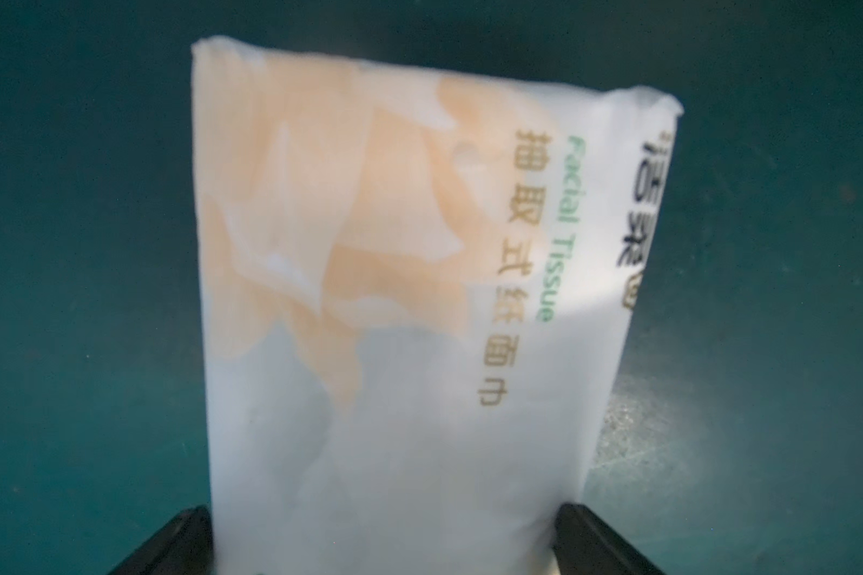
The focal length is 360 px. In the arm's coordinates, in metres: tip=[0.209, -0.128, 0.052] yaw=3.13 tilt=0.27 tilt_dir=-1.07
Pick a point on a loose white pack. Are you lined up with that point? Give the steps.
Loose white pack: pixel (403, 292)
Going straight down, the gripper lands at: (398, 414)
Offset right in the picture ≈ 0.005 m
Offset up in the picture ≈ 0.055 m
Picture right, in the arm's axes = (cos(yaw), sin(yaw)) = (cos(3.13), sin(3.13)) = (-1.000, 0.012)
Picture up, in the arm's axes = (-sin(yaw), cos(yaw)) = (-0.012, -1.000)
Move = offset right × picture right + offset up × picture up = 0.005 × (-1.000, 0.012) + 0.055 × (-0.012, -1.000) = (-0.006, -0.055) m
Goal = tip + move = (0.209, -0.128) + (-0.006, -0.055) = (0.203, -0.183) m
Distance to move = √((-0.006)² + (-0.055)²) = 0.055 m
Lined up (within 0.02 m)? 0.055 ≥ 0.02, so no
